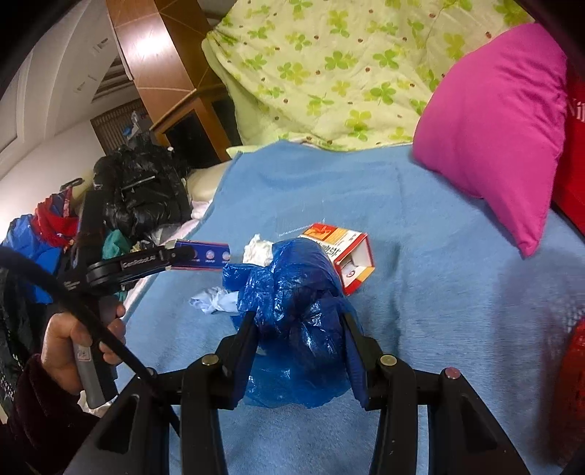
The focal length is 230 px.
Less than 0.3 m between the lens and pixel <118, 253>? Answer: No
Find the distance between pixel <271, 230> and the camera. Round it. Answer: The depth is 40 cm.
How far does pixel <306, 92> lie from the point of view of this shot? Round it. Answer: I'd say 71 cm.
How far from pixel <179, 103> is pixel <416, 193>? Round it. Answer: Best guess: 103 cm.
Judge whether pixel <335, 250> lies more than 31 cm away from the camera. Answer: No
